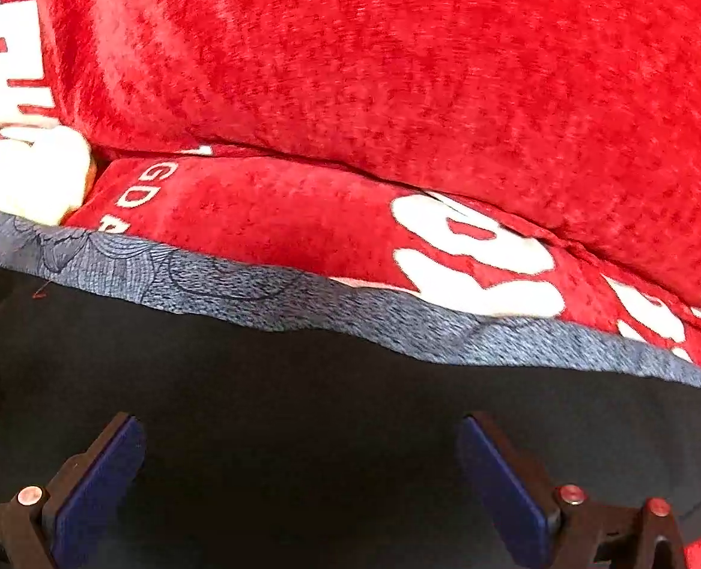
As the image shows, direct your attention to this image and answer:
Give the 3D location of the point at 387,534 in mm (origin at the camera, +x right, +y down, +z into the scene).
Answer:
(18, 101, 126)

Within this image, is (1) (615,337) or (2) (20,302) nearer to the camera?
(2) (20,302)

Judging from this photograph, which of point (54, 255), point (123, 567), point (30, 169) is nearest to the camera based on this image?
point (123, 567)

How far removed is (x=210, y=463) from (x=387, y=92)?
0.21 m

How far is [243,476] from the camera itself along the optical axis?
0.13 meters

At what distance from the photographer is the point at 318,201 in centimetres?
25.1

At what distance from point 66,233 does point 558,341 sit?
0.32 meters

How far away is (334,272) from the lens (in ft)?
0.71

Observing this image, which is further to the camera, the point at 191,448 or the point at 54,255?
the point at 54,255

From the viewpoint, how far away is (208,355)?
0.16m

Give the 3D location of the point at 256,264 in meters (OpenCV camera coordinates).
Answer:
(-0.051, -0.011, 0.197)

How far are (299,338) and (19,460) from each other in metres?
0.16

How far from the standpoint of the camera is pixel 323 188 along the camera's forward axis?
261mm

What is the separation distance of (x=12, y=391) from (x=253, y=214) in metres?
0.19

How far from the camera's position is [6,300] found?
155mm

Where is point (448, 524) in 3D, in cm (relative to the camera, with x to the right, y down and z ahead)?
(4.6, 10.1, 13.0)

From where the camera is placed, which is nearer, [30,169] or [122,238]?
[122,238]

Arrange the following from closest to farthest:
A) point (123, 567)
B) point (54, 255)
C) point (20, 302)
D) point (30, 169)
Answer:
point (123, 567) < point (20, 302) < point (54, 255) < point (30, 169)

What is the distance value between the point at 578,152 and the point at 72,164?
37.2 cm

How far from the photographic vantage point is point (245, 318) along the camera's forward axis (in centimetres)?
17.5

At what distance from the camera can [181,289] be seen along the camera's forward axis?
0.18 m

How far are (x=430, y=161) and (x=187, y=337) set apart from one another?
0.18 metres

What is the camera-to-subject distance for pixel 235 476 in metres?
0.13
